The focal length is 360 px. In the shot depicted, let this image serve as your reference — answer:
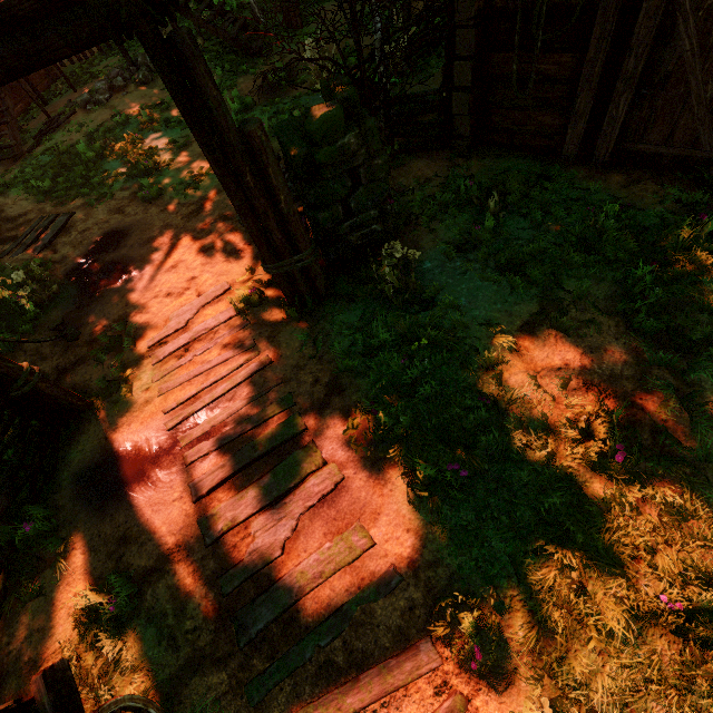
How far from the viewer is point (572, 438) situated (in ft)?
10.9

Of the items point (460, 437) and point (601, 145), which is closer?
point (460, 437)

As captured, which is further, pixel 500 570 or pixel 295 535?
pixel 295 535

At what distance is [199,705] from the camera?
293 cm

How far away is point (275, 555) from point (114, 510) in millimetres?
2038

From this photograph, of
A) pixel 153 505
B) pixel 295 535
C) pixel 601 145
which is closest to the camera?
pixel 295 535

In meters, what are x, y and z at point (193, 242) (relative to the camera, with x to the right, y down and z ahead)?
(-3.07, -2.15, 6.70)

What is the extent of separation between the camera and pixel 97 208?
8203 millimetres

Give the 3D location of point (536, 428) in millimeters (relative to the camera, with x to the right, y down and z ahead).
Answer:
(1760, 703, 3486)

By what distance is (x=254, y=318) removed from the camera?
5273 millimetres

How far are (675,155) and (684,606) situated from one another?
18.4 feet

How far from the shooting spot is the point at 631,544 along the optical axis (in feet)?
9.22

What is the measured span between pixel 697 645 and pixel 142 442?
5.51 meters

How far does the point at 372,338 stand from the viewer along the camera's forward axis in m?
4.32

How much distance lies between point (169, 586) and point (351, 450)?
85.7 inches

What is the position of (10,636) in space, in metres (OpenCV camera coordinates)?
(-3.42, 2.77, 3.52)

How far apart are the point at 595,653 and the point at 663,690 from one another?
377 mm

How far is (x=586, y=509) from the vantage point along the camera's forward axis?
300cm

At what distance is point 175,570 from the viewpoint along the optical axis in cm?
354

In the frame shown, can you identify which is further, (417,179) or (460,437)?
(417,179)

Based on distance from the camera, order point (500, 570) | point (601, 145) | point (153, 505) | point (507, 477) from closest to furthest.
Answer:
point (500, 570), point (507, 477), point (153, 505), point (601, 145)

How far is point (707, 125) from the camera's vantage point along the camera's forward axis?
4.54 metres

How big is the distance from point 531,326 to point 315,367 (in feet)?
8.59
